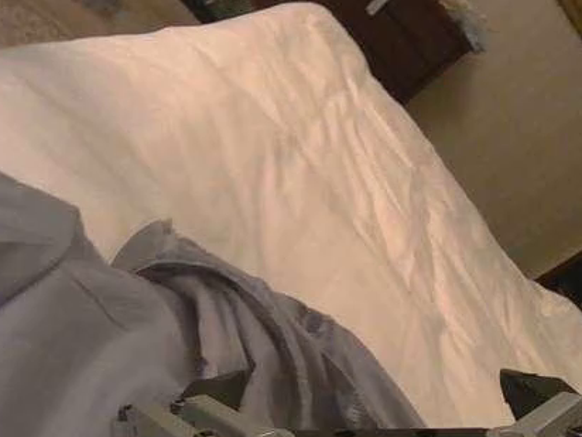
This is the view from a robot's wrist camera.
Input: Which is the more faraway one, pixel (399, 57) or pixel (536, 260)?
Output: pixel (536, 260)
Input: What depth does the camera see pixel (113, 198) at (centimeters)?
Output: approximately 39.1 cm
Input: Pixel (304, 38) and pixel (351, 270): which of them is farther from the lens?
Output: pixel (304, 38)
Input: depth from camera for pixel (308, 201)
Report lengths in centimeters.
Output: approximately 63.0 cm
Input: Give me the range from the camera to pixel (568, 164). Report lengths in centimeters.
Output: approximately 342.6 cm
